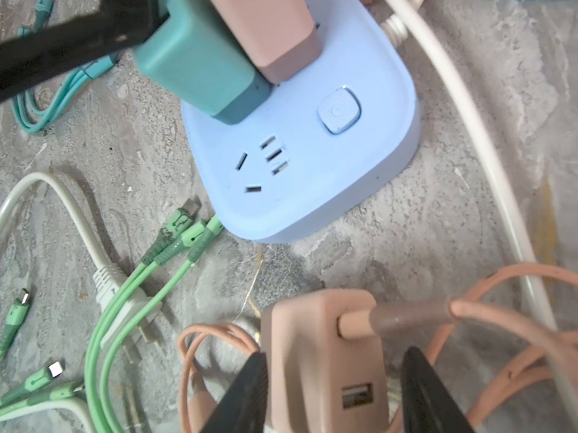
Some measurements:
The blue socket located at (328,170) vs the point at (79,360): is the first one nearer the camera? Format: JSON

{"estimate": true}

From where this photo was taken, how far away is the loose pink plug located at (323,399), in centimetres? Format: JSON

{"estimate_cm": 9.1}

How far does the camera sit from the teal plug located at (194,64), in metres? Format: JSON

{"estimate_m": 0.103}

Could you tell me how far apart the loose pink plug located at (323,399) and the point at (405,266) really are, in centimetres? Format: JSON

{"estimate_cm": 6.1}

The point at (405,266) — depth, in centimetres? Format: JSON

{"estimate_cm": 12.7}

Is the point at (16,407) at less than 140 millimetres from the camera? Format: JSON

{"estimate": false}

